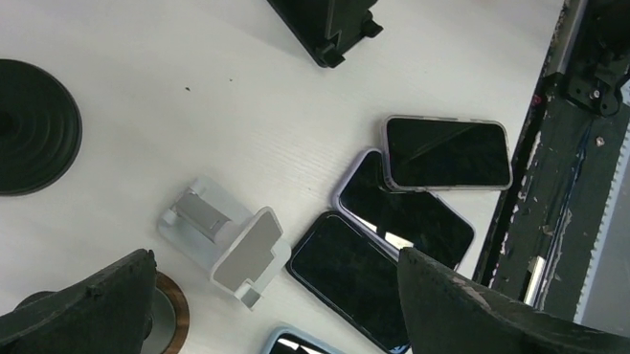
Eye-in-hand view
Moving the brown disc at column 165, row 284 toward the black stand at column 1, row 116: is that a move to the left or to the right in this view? Left.
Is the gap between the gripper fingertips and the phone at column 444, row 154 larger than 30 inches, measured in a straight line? No.
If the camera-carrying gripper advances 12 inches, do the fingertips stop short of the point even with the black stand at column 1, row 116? No.
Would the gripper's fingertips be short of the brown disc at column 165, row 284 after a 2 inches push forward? Yes.
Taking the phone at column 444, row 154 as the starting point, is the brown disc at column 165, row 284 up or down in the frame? Down.
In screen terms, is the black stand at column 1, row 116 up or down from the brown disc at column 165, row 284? Up.
